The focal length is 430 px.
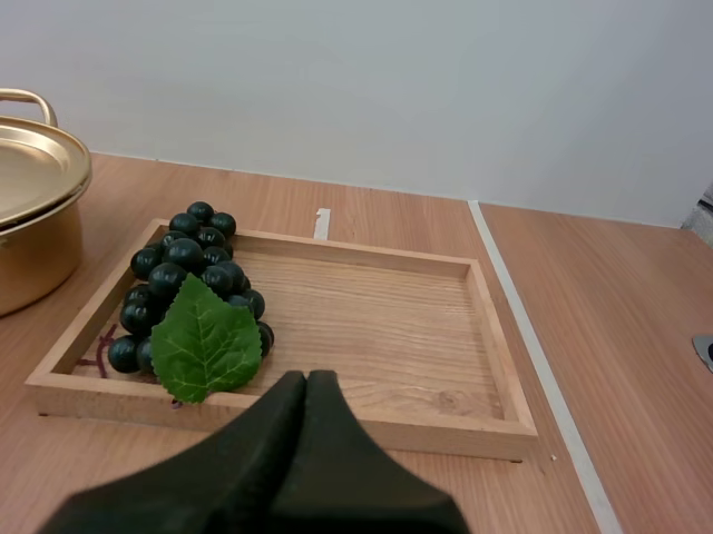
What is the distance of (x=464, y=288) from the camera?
34.2 cm

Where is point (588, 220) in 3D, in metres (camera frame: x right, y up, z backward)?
(0.262, 0.058, -0.491)

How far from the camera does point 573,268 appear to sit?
1.332ft

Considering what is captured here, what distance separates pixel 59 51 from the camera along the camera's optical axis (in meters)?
0.40

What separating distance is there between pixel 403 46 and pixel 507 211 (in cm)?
20.7

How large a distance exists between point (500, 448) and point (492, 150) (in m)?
0.32

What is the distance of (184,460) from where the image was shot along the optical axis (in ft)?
0.21

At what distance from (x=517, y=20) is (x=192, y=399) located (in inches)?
15.69

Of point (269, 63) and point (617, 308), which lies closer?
point (617, 308)

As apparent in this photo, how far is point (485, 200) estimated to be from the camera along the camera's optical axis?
0.49m

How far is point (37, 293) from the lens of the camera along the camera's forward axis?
10.85 inches

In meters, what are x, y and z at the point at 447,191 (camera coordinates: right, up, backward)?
(0.098, 0.089, -0.483)

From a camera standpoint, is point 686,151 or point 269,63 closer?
point 269,63

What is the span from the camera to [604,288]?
0.39m

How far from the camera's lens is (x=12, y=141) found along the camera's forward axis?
0.31m

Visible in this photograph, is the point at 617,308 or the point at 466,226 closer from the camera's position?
the point at 617,308

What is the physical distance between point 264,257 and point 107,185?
0.20 meters

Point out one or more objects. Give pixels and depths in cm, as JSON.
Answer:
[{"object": "tray", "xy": [379, 317], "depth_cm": 30.4}]
